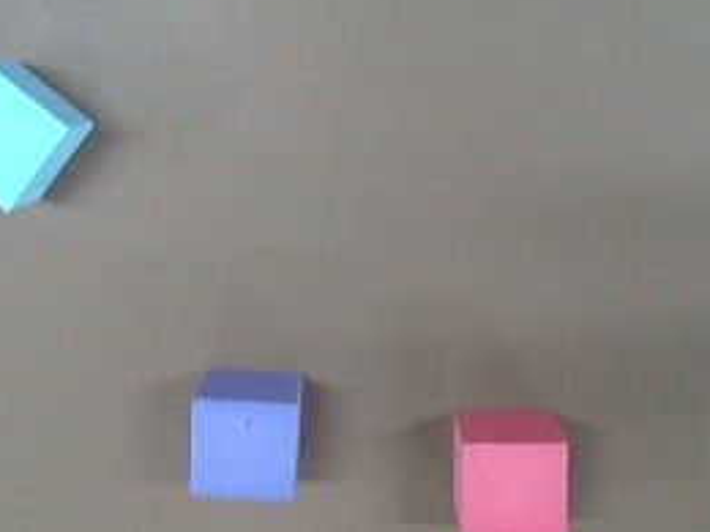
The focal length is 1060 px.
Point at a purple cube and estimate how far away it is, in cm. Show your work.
Pixel: (247, 418)
Edge pixels: (247, 369), (247, 497)
Apparent span = 497 − 369 = 128 px
Physical span ≈ 7.7 cm
Distance = focal length × physical span ÷ apparent span = 1060 × 7.7 ÷ 128 = 63.8 cm
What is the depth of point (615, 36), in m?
0.613
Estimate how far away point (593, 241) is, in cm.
63.6
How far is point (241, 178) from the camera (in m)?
0.639
